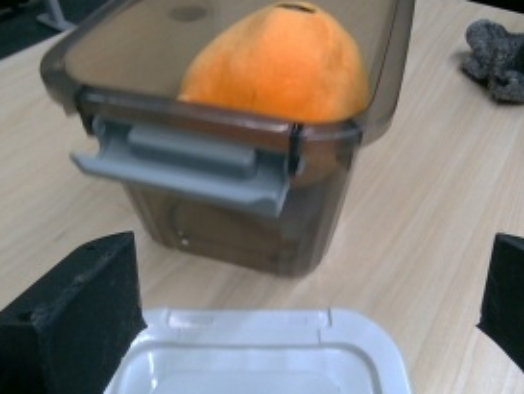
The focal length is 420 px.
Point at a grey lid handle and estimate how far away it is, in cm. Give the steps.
Location: (227, 173)
Edges: (100, 144), (287, 188)
Apparent size = √((287 − 100)² + (188 − 144)²) = 192 px
Physical size ≈ 8.7 cm
Depth = focal length × physical size / apparent size = 420 × 8.7 / 192 = 19.0 cm
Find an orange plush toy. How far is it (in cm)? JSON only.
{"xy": [279, 68], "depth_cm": 24.3}
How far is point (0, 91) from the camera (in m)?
0.407
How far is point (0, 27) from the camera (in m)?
1.973
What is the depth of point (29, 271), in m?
0.268
